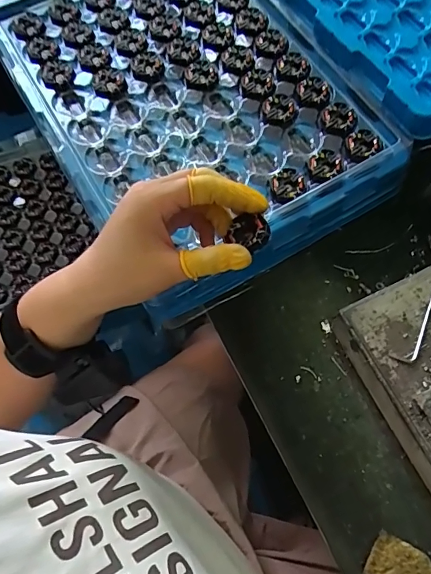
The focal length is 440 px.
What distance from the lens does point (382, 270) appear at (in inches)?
16.12

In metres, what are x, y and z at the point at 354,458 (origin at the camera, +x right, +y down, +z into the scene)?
(0.114, 0.141, 0.341)

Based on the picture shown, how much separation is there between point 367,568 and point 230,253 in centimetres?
25.2

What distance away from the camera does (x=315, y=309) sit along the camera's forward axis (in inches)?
15.78

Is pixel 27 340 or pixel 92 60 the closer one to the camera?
pixel 27 340

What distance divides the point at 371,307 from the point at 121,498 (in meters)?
0.23

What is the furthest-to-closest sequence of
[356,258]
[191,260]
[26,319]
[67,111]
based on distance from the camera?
[67,111] > [356,258] > [26,319] > [191,260]

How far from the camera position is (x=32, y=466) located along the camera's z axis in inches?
10.52

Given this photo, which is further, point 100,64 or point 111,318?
point 111,318

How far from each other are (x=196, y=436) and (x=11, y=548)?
0.37 m

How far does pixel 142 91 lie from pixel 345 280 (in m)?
0.27

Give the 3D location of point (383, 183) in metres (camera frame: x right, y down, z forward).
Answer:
(0.153, -0.092, 0.398)

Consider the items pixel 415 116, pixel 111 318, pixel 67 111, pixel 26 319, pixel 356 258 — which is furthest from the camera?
pixel 111 318

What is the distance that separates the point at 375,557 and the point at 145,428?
32.0 centimetres

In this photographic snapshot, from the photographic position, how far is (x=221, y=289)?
0.40 metres

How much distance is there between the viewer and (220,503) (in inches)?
19.12

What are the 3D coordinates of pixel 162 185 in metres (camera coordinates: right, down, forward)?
(-0.033, -0.065, 0.302)

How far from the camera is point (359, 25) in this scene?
444mm

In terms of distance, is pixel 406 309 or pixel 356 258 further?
pixel 356 258

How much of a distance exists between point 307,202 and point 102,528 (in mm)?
285

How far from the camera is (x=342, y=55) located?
42.3 cm

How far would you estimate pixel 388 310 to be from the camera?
34.2 centimetres

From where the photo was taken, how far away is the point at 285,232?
381mm
